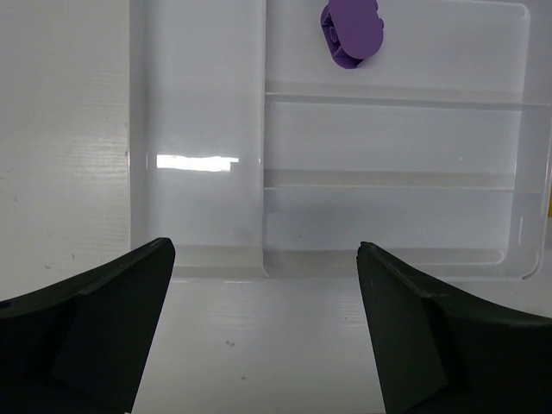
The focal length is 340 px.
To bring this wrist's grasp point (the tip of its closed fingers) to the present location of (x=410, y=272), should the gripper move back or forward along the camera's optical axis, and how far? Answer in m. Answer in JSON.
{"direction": "back", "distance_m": 0.044}

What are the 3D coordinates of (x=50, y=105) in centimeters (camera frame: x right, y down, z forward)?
(-20.3, -9.4, 30.2)

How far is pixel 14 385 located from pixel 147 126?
278 millimetres

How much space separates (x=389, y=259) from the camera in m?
0.12

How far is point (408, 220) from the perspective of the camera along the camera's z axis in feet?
1.12

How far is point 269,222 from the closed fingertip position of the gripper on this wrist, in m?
0.18

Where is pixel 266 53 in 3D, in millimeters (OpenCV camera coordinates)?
(-9, -143, 309)

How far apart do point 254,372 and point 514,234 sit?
30.4cm

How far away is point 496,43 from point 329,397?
1.307 ft

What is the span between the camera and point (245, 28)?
1.009 feet

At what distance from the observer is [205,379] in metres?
0.35

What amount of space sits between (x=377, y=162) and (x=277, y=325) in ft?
0.63

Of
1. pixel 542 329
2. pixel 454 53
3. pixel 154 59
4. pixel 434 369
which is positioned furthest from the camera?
pixel 454 53

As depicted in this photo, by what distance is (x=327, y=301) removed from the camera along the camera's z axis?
347 millimetres

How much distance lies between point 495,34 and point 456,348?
0.37 m

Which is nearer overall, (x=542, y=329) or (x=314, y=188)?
(x=542, y=329)

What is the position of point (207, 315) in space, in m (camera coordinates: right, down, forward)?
(-0.069, 0.105, 0.338)

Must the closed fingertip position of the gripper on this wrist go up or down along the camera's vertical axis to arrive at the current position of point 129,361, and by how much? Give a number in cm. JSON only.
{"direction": "down", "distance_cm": 3.2}

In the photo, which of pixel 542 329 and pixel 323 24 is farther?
pixel 323 24

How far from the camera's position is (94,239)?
0.32 meters

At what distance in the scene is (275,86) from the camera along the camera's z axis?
1.031 feet

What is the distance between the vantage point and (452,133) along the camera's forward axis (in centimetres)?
33.4

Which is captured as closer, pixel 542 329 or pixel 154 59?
pixel 542 329

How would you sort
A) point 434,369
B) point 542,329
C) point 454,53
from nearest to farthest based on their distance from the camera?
point 542,329, point 434,369, point 454,53

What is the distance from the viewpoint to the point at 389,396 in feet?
0.35

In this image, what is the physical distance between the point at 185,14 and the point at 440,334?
1.073 feet

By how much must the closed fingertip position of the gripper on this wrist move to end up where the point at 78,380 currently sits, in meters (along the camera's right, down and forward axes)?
(-0.041, 0.024, -0.069)
